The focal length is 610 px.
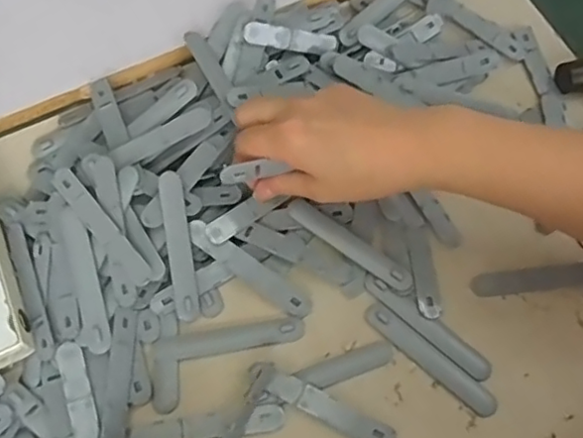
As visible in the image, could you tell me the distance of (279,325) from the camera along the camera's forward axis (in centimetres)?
39.2

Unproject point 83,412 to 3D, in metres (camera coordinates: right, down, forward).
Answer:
(-0.123, 0.115, 0.361)

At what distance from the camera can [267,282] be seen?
398 mm

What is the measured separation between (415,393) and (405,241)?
0.325 feet

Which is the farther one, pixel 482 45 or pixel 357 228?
pixel 482 45

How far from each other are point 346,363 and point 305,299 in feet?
0.158

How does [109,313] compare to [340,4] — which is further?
[340,4]

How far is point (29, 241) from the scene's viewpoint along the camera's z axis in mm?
400

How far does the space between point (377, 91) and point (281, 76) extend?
6.9 centimetres

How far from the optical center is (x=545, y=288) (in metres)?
0.397

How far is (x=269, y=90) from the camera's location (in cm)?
43.1

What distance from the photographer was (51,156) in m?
0.431

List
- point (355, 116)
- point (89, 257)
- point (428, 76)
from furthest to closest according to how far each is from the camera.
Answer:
point (428, 76)
point (89, 257)
point (355, 116)

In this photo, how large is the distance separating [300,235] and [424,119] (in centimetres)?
11.8

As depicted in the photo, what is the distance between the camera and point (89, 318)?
37.7 centimetres

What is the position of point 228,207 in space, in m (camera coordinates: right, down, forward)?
(-0.042, -0.008, 0.408)

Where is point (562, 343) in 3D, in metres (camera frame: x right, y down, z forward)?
(0.170, 0.078, 0.384)

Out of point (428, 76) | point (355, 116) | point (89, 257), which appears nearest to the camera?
point (355, 116)

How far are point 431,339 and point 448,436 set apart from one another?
58 mm

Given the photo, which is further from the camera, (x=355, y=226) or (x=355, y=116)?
(x=355, y=226)

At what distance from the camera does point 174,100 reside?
16.48 inches

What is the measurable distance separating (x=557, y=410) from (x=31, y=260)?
34.1 cm

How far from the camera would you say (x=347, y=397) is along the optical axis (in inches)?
14.63
